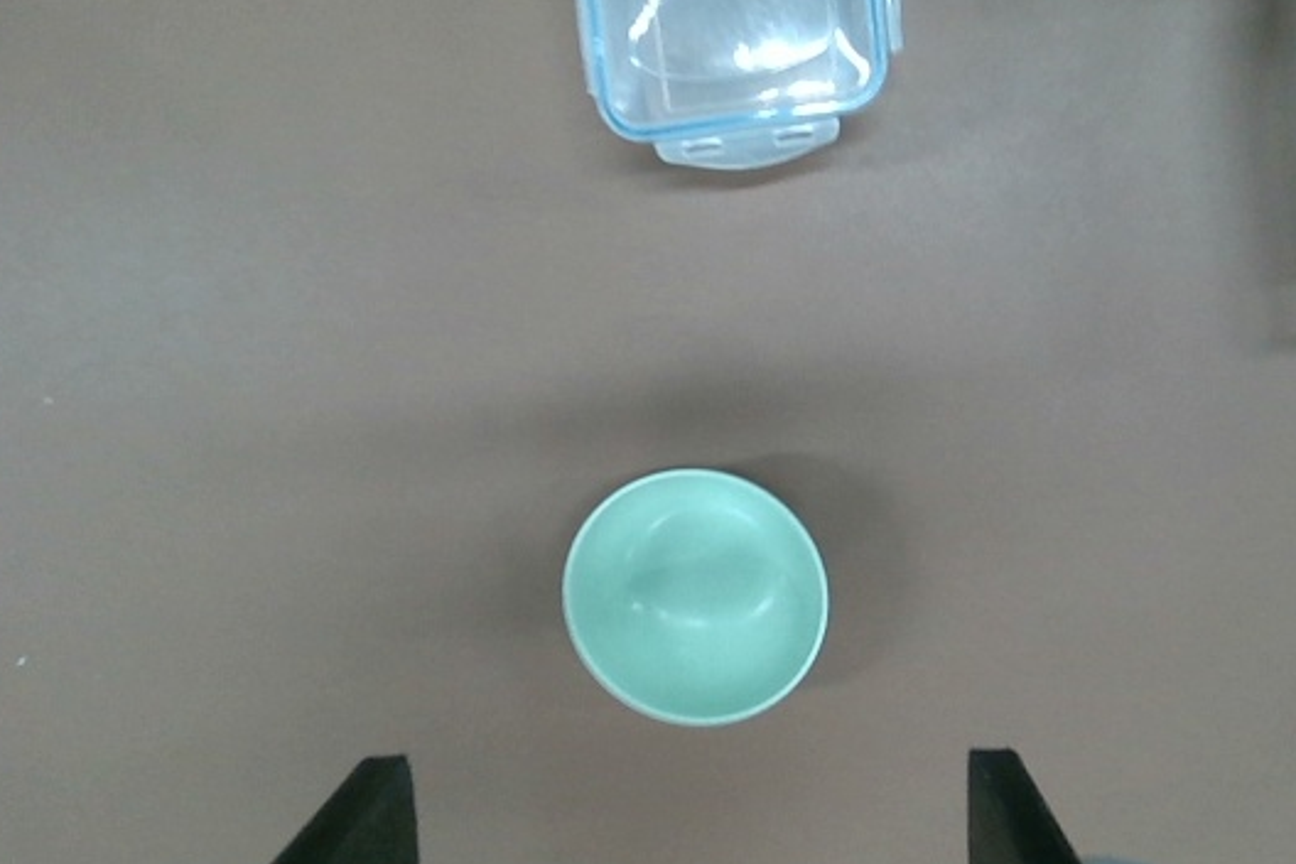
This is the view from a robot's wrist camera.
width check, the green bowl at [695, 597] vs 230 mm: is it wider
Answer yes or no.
No
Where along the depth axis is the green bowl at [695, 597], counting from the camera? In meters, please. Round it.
0.53 m
